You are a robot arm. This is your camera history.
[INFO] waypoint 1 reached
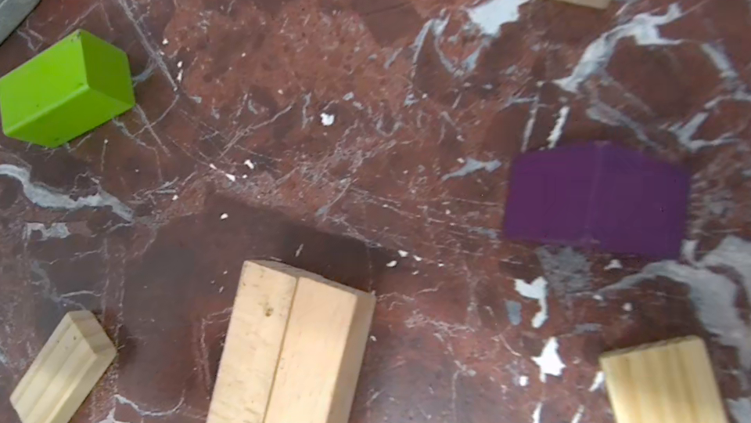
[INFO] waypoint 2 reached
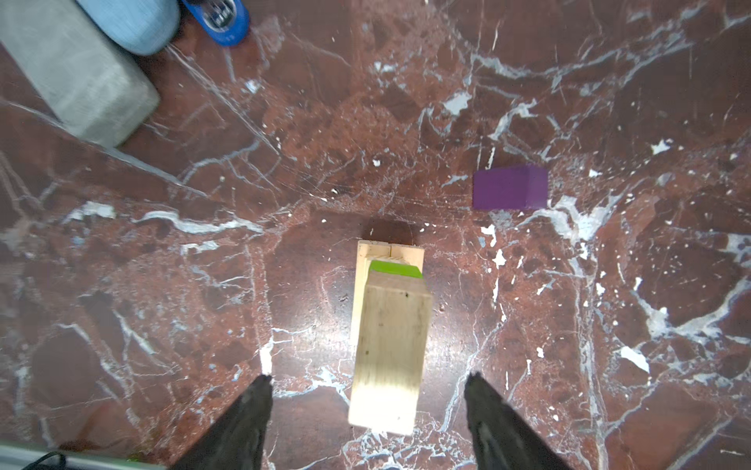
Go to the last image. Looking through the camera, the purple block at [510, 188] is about 19.5 centimetres away.
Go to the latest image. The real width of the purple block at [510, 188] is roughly 3.0 centimetres.
